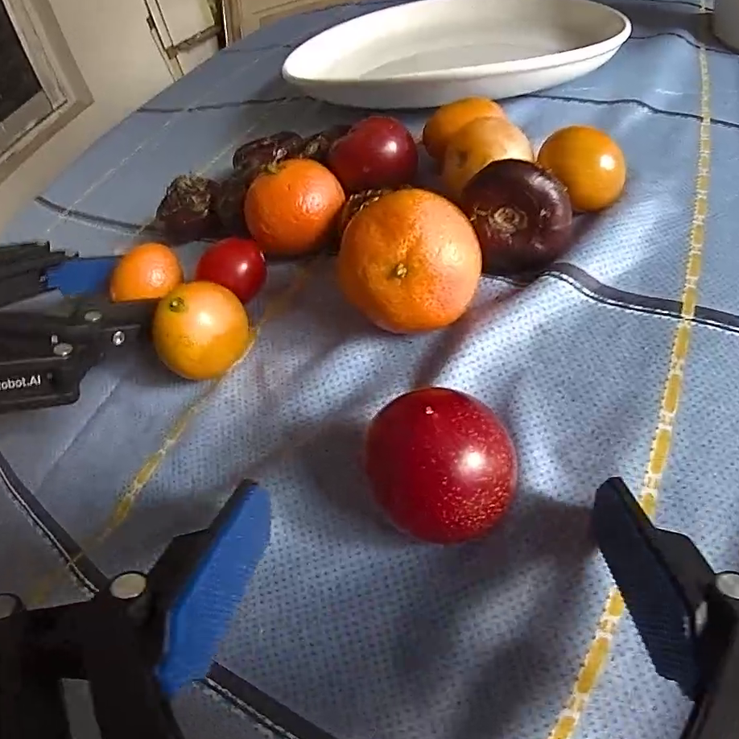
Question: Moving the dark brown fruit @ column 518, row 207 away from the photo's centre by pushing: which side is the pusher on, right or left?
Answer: left

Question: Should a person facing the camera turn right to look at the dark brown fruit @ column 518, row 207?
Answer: no

